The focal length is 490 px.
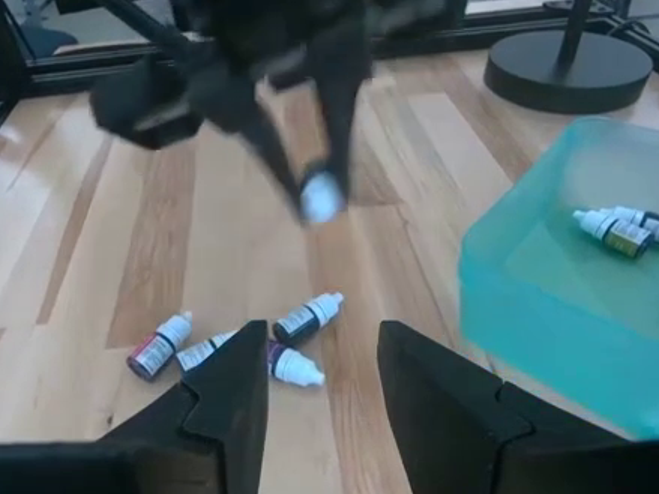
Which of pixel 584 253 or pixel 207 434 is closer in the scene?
pixel 207 434

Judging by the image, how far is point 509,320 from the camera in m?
0.262

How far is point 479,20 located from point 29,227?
1.926 ft

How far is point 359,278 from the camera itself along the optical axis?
335 millimetres

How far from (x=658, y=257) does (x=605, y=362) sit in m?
0.147

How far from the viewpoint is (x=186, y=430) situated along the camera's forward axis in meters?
0.059

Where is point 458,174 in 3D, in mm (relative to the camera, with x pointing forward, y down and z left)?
(425, -60, -107)

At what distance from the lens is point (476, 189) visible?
0.408 metres

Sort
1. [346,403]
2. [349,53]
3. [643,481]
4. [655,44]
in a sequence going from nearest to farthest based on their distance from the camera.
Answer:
1. [643,481]
2. [349,53]
3. [346,403]
4. [655,44]

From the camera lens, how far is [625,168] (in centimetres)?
36.2

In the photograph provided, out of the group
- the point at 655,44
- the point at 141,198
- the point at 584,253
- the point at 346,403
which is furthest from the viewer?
the point at 655,44

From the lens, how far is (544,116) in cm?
49.6

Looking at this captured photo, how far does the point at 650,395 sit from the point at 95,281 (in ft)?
1.080

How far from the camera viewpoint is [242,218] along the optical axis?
384 mm

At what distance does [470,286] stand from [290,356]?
0.340ft

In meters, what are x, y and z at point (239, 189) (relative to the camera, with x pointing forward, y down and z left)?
(0.414, -0.049, 0.078)

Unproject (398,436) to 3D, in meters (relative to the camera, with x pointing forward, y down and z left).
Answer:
(0.094, 0.036, -0.013)

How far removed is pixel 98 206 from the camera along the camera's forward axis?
0.399 meters

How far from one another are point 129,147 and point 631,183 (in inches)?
16.83

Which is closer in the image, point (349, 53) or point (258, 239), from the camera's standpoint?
point (349, 53)

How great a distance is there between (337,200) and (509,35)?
0.508 m

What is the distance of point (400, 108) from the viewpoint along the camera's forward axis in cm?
51.6

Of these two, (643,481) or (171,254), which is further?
(171,254)
